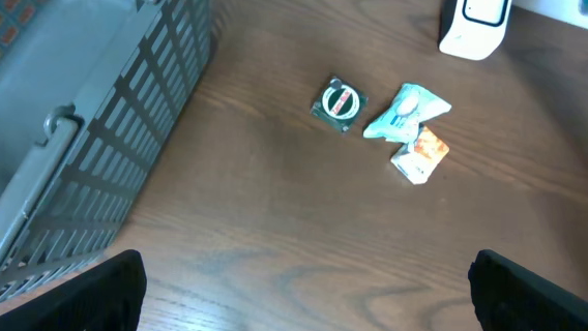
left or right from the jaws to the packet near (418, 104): right
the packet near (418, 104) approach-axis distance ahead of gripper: 40.4 centimetres
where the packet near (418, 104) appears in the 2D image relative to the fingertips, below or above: above
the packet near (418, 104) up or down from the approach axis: down
